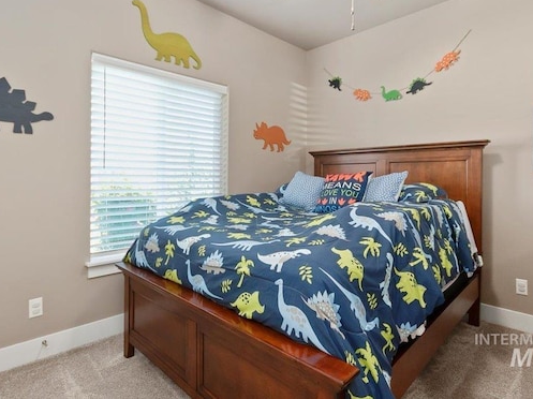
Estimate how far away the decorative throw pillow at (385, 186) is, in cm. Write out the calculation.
Edge pixels: (363, 201), (407, 171)
Actual size ≈ 40.2 cm
Size in the image = √((407 - 363)² + (201 - 171)²) = 53 px
Focal length ≈ 330 px
Distance from the camera = focal length × actual size / size in the image = 330 × 40.2 / 53 = 250.3 cm
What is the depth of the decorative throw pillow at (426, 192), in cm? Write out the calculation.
Edge pixels: (398, 198), (447, 196)
Actual size ≈ 36.6 cm
Size in the image = √((447 - 398)² + (198 - 196)²) = 49 px
Distance from the camera = focal length × actual size / size in the image = 330 × 36.6 / 49 = 246.5 cm
